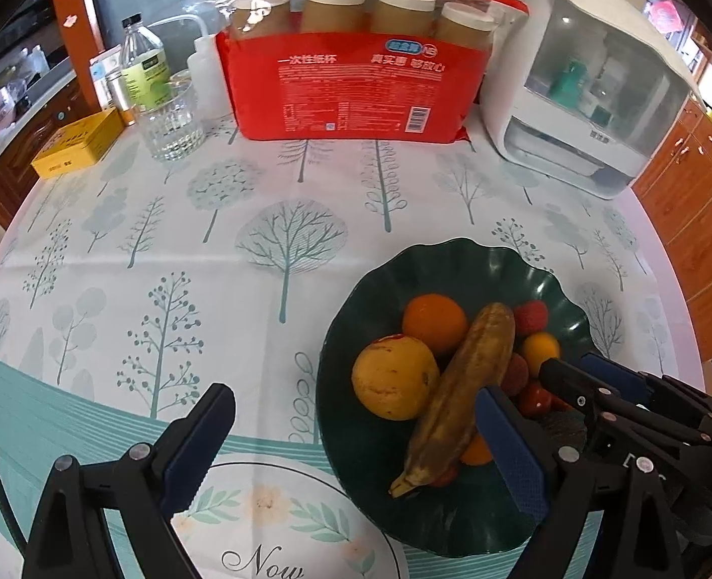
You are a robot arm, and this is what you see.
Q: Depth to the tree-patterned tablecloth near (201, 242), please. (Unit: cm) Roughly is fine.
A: Its depth is about 26 centimeters.
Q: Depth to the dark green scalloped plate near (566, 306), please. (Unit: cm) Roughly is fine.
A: Its depth is about 23 centimeters.
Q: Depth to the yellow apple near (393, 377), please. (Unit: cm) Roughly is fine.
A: Its depth is about 16 centimeters.
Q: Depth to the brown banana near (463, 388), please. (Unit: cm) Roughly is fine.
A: Its depth is about 15 centimeters.
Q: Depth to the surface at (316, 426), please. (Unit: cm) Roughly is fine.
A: Its depth is about 20 centimeters.
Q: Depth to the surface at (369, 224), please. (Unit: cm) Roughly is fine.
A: Its depth is about 28 centimeters.
